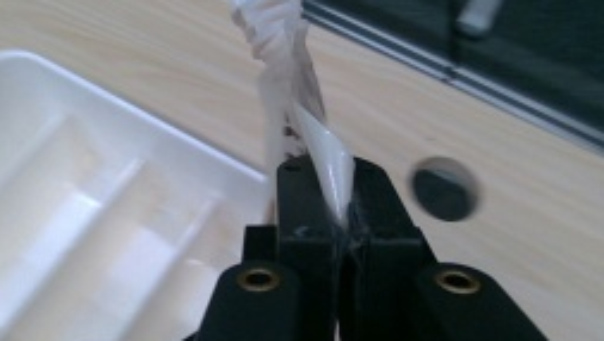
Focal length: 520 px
Seen from the camera, the point at (56, 27) lies at a depth of 38.6 cm.
The distance between the lens and the point at (504, 118) is 38.8 cm.
The point at (113, 213) lies at roughly 27.0 cm from the camera.
Between the point at (115, 249) and the point at (445, 182), the one that lies farther from the camera is the point at (445, 182).
Comparing the point at (10, 234) with the point at (32, 318), the object at greater depth is the point at (10, 234).
The estimated distance from the point at (56, 27) to the point at (504, 118) is 34.6 cm.
